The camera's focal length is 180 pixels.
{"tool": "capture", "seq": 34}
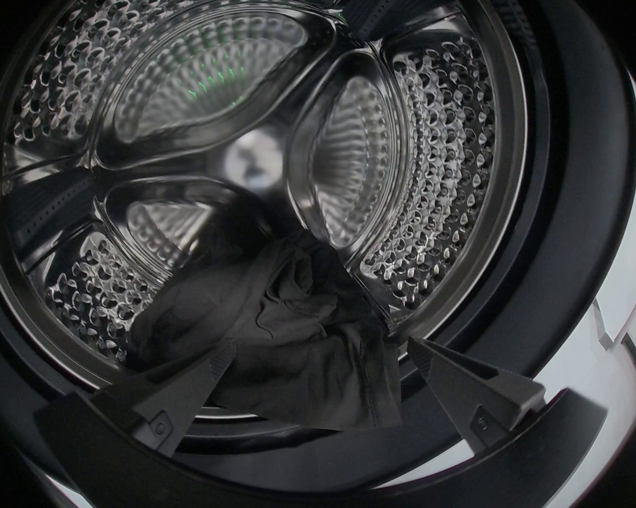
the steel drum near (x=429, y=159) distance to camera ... 23 centimetres
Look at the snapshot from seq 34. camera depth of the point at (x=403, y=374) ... 11 centimetres
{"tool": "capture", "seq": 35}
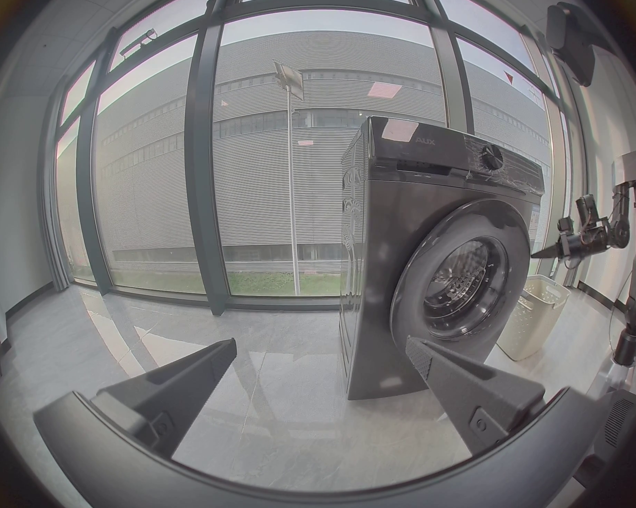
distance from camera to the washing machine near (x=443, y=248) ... 34 centimetres
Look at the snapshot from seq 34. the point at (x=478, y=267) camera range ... 10 centimetres
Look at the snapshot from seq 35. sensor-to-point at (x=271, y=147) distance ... 86 centimetres
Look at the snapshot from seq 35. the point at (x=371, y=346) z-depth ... 43 centimetres
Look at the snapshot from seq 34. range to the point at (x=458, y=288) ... 12 centimetres
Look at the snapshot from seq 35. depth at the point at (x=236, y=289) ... 113 centimetres
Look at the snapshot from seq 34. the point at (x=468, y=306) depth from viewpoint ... 11 centimetres
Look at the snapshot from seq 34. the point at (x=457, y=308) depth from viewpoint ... 11 centimetres
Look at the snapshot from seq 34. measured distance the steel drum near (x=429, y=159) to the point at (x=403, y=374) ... 28 centimetres
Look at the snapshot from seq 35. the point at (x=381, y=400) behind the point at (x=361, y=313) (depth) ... 13 centimetres
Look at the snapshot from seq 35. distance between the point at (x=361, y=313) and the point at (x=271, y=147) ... 92 centimetres
